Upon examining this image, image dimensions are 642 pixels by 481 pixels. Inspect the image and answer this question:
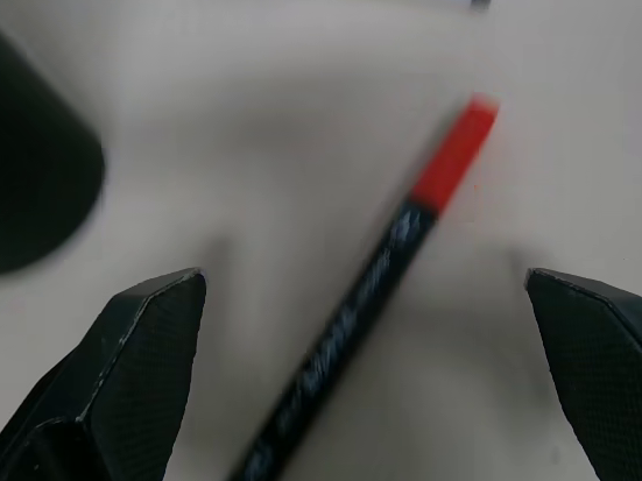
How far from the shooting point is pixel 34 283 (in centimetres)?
13.9

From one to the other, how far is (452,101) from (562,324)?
7.9 cm

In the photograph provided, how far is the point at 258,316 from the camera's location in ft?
0.399

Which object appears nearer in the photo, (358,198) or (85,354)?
(85,354)

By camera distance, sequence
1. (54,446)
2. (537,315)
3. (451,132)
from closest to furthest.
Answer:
(54,446)
(537,315)
(451,132)

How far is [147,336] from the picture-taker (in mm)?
71

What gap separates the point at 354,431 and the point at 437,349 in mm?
27

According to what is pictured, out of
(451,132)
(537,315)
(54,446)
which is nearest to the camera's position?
(54,446)

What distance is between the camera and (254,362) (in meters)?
0.116

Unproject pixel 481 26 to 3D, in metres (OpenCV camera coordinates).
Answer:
(0.052, -0.070, 0.149)

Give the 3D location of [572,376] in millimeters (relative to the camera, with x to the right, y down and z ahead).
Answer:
(46, 25, 82)

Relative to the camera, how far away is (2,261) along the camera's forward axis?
0.131m

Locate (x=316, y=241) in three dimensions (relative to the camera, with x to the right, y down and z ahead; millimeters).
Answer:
(-1, 0, 128)

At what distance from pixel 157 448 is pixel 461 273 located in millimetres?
81

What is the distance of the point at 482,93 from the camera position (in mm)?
139

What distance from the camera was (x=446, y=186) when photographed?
125 mm

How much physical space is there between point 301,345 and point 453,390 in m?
0.038

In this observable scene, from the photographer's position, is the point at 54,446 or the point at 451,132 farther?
the point at 451,132

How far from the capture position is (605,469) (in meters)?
0.073

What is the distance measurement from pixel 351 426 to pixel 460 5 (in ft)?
0.451

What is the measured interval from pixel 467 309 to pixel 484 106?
60 mm

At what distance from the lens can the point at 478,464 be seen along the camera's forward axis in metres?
0.092
